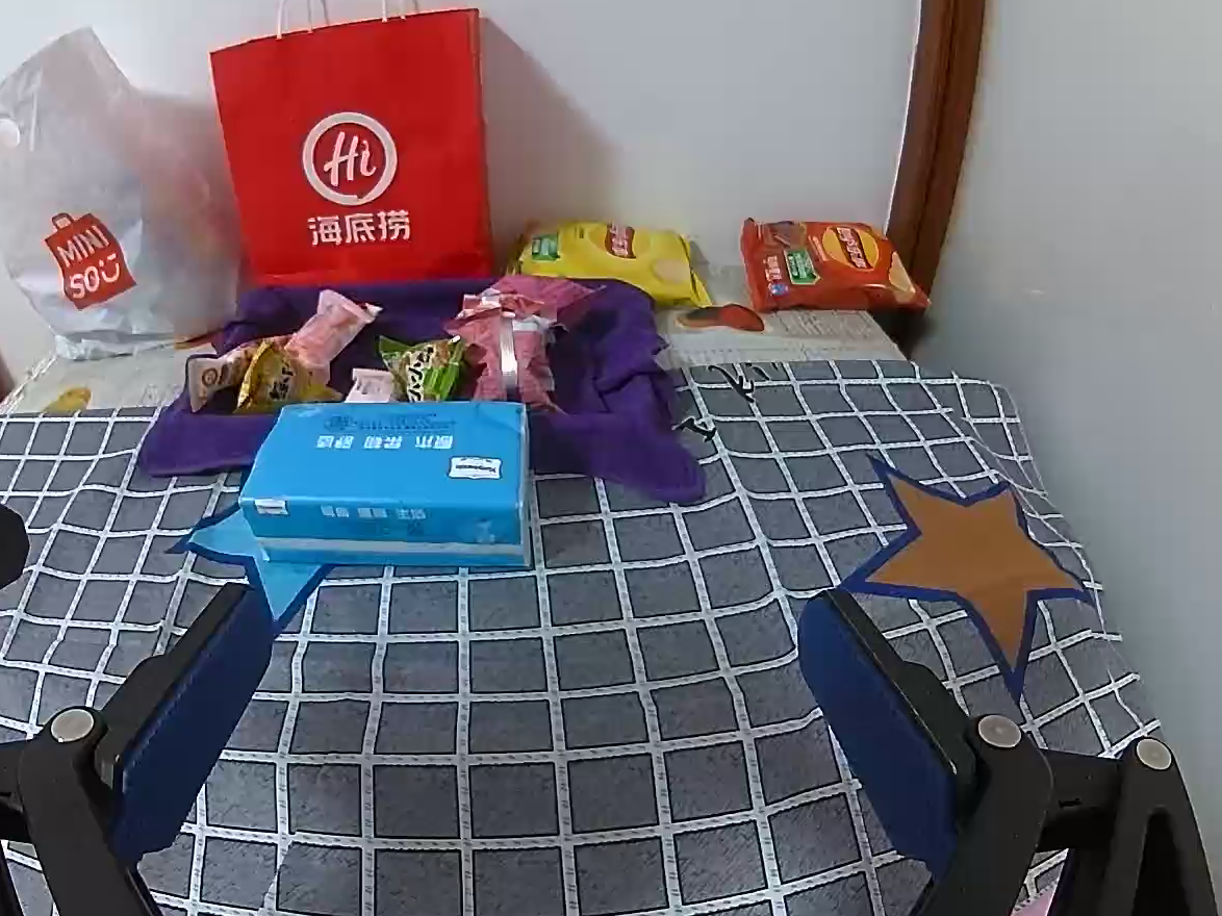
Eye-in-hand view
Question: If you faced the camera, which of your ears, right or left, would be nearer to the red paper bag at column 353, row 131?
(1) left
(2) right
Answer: 2

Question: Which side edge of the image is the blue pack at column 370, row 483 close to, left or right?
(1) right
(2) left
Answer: 2

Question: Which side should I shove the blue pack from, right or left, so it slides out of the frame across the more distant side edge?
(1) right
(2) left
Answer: 2

